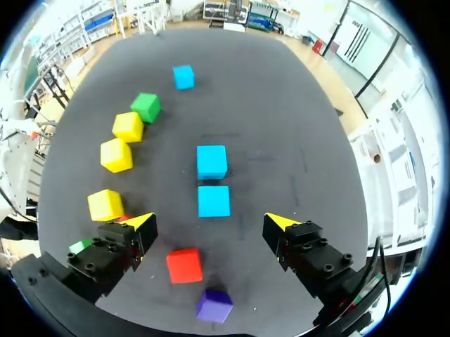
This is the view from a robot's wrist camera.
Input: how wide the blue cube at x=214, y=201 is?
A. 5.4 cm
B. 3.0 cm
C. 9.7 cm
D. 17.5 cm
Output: B.
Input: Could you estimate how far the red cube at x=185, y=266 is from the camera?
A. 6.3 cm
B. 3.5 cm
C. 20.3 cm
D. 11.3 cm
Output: D.
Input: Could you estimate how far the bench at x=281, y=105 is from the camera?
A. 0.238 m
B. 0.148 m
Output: A.
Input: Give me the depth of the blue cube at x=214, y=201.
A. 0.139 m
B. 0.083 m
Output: A.
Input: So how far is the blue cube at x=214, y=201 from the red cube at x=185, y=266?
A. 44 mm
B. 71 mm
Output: B.
